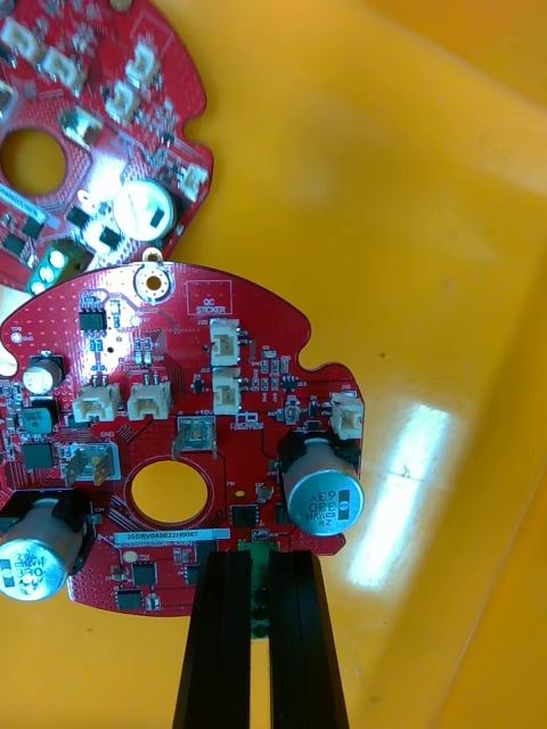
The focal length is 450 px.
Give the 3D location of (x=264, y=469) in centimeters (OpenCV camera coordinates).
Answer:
(0.1, 3.0, 11.7)

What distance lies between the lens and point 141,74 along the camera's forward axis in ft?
0.396

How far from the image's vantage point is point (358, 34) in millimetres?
145

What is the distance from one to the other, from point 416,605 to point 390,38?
0.718 ft

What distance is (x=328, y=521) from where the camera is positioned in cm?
10.1

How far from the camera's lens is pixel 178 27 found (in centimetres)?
13.4

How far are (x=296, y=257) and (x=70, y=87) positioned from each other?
3.25 inches

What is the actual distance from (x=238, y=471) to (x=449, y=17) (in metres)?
0.153

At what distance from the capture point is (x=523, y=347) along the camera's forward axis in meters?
0.179

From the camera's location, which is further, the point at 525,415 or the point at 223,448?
the point at 525,415

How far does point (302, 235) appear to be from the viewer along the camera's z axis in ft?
0.501

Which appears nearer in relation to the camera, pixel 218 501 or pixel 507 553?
pixel 218 501

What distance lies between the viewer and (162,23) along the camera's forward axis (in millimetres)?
120

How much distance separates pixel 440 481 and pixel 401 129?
135 mm

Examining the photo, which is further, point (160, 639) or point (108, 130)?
point (160, 639)

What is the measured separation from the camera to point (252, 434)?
11.5 centimetres

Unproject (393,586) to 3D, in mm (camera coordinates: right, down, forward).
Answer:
(55, 97, 186)
